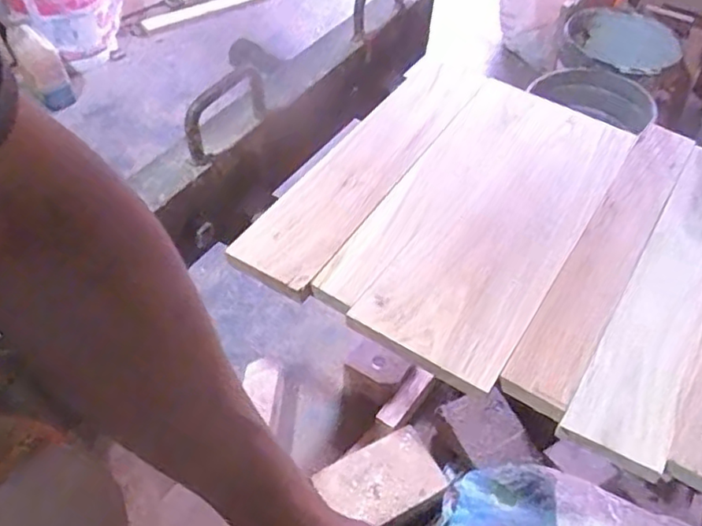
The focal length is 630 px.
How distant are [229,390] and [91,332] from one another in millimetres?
74

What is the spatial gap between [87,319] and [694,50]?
1.931m

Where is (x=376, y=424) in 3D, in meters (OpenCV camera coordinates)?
(0.050, 0.318, 1.228)

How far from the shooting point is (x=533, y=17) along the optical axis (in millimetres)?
2264

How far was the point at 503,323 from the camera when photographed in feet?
1.977

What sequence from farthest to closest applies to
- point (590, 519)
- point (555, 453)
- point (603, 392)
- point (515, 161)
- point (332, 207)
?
point (555, 453) > point (590, 519) > point (515, 161) > point (332, 207) > point (603, 392)

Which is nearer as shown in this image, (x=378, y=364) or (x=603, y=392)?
(x=603, y=392)

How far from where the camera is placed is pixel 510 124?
0.855 metres

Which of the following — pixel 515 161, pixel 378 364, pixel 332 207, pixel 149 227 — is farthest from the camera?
pixel 378 364

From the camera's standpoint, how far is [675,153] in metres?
0.779

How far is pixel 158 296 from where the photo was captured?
315mm

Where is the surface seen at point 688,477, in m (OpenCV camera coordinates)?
(0.284, 0.181, 0.512)

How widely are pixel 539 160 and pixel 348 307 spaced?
0.350 m

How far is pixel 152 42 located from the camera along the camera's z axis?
7.365 feet

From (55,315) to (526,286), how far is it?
46.8 centimetres

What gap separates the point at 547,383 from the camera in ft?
1.831

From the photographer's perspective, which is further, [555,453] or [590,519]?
[555,453]

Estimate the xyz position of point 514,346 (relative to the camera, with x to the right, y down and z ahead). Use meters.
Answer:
(0.155, 0.078, 0.583)

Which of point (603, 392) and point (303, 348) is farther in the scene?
point (303, 348)

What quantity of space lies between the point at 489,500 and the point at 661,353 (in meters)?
0.562

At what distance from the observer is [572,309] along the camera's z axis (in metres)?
0.625

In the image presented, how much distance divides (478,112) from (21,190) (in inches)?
27.82

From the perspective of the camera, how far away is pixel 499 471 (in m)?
1.086
